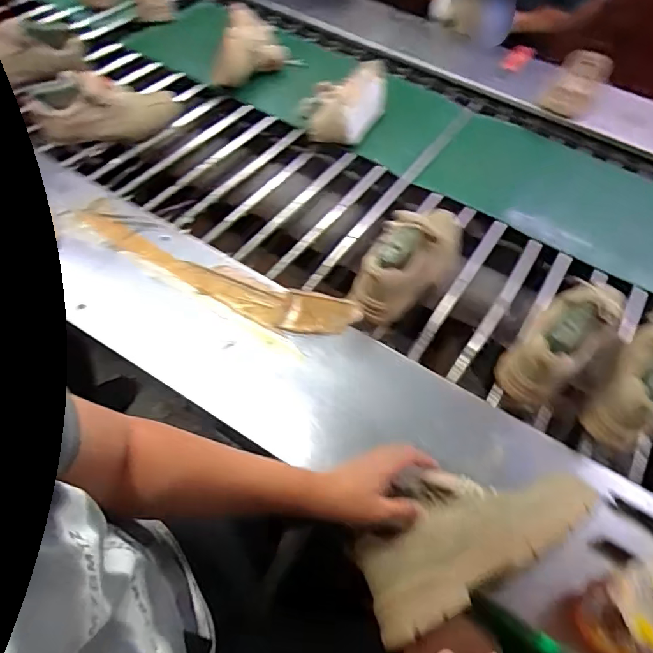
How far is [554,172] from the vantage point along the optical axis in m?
1.26

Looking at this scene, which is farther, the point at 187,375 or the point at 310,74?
the point at 310,74

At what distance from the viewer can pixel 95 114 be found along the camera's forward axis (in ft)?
3.52

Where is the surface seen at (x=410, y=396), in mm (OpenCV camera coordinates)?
(120, 99, 707)

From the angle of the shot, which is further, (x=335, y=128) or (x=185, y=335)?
(x=335, y=128)

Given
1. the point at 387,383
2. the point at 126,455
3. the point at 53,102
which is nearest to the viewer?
the point at 126,455

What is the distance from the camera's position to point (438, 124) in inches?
51.02

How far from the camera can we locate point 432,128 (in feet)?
4.22

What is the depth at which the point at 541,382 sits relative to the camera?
2.424ft

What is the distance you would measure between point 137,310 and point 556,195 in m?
1.04

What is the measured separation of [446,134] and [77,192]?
2.824ft

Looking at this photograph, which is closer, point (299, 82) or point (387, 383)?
point (387, 383)

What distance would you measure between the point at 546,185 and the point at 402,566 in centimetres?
106.2

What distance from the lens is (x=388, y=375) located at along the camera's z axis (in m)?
0.73

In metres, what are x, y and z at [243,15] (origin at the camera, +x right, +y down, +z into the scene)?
(-0.228, -0.858, 1.369)

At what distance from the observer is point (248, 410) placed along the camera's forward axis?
69.5cm

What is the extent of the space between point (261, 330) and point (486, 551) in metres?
0.44

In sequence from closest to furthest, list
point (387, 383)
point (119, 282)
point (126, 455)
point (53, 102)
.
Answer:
point (126, 455)
point (387, 383)
point (119, 282)
point (53, 102)

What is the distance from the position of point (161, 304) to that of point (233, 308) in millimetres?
115

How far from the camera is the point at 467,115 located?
4.431 ft

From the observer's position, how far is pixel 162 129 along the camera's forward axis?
114.1 cm

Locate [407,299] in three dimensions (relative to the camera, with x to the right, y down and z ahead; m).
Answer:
(0.133, -0.045, 0.816)

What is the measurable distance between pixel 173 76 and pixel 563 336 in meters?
1.24
